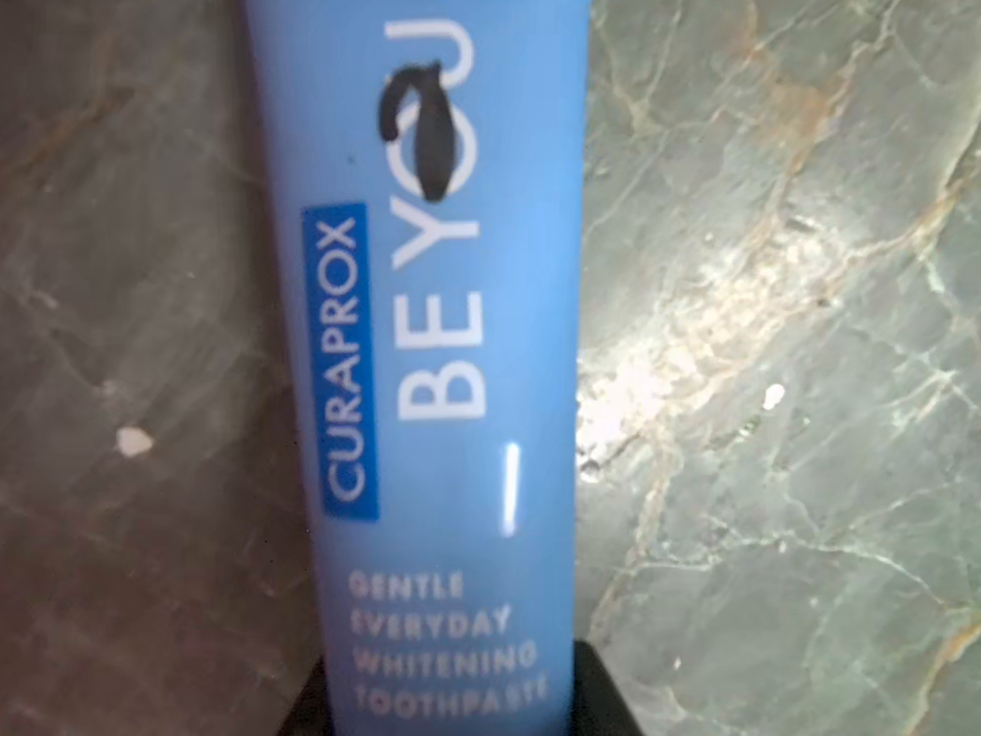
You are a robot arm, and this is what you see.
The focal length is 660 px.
Are my finger tips less than 10 cm off from the blue toothpaste tube? Yes or no?

yes

